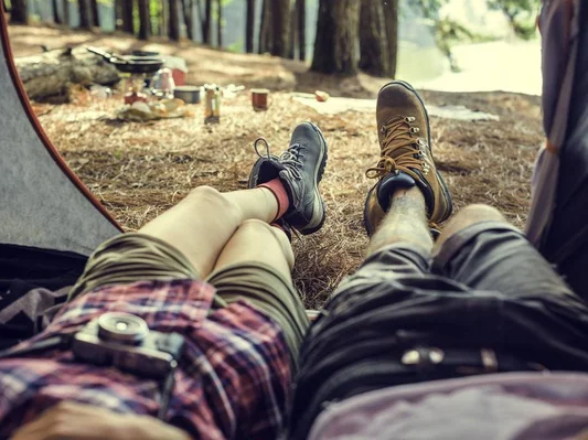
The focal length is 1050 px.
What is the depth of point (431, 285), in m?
1.354
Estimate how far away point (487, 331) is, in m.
1.263
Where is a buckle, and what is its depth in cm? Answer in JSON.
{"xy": [423, 356], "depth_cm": 125.1}
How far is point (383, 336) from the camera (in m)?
1.295
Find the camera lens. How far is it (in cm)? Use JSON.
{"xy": [121, 328], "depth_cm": 128.2}
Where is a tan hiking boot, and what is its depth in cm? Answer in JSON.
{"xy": [404, 157], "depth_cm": 221.4}
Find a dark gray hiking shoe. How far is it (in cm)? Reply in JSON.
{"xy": [297, 176], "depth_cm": 224.6}
